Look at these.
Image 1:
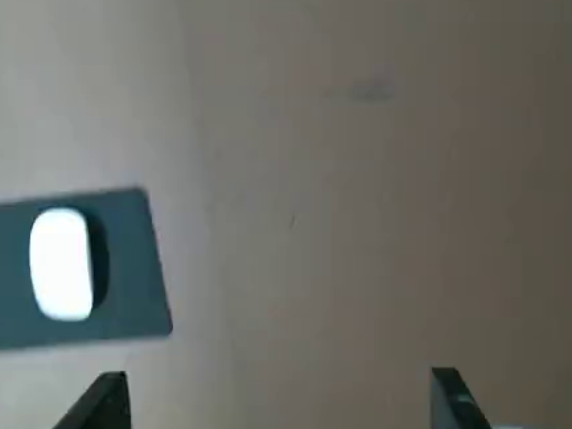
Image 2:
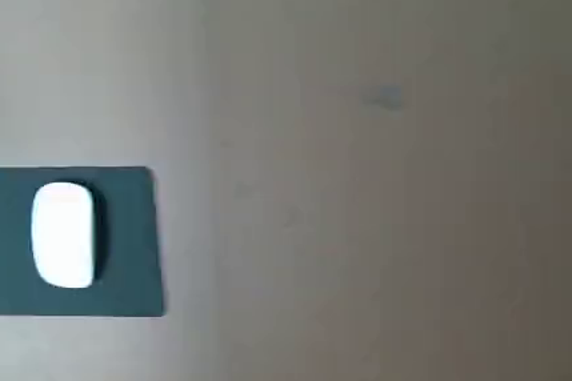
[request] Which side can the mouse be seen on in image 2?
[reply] left
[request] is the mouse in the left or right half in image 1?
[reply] left
